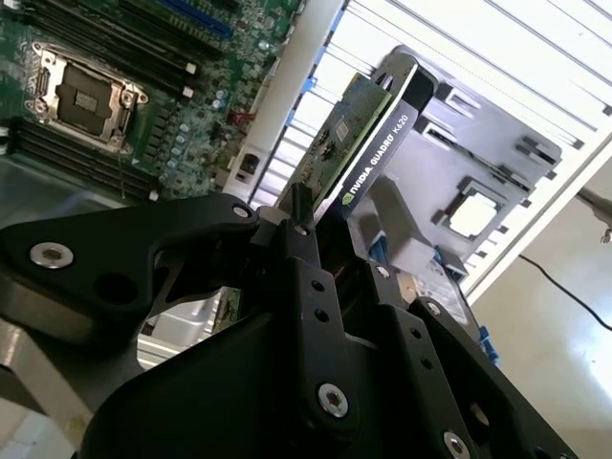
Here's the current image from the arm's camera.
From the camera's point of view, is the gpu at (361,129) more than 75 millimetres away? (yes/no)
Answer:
Yes.
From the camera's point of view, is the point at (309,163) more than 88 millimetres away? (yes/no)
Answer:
Yes.
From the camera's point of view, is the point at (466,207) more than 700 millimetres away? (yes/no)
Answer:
No.
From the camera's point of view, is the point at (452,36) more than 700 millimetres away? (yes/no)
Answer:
No.
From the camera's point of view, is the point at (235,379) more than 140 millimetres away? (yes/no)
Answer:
No.
